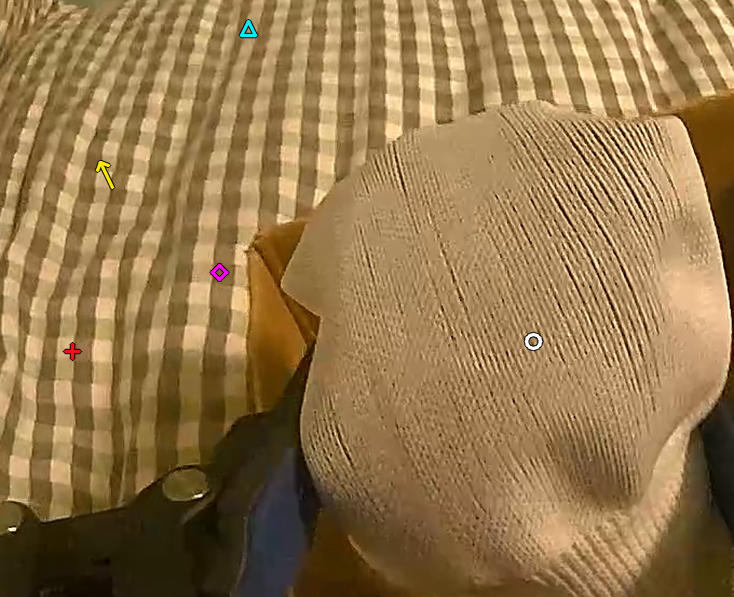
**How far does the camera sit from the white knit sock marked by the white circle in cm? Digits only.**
8.3

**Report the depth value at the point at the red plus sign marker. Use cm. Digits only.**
27.9

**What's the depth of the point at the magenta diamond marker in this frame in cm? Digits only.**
28.6

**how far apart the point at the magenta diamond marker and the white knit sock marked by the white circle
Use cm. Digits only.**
22.0

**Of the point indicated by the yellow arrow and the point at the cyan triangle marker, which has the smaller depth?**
point indicated by the yellow arrow

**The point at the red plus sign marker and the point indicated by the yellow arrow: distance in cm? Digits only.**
11.2

